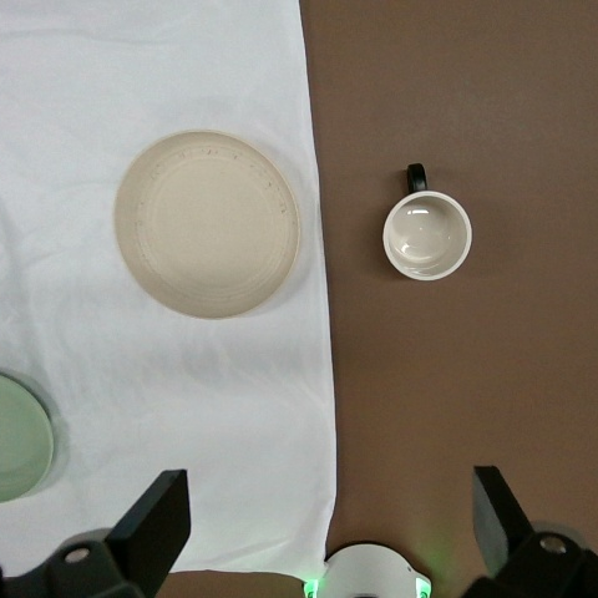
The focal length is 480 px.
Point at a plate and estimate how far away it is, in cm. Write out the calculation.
Location: (206, 212)
Opposite edges: (207, 131), (207, 317)
Size in the image = 317 - 131 = 186 px
Real size ~ 22.9 cm
Depth = focal length * real size / size in the image = 480 * 22.9 / 186 = 59.1 cm
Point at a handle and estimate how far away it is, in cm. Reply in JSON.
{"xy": [416, 175], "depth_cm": 55.6}
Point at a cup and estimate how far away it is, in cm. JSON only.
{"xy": [427, 227], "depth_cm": 60.5}
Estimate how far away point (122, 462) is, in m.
0.689
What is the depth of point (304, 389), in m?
0.657
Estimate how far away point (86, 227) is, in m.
0.616
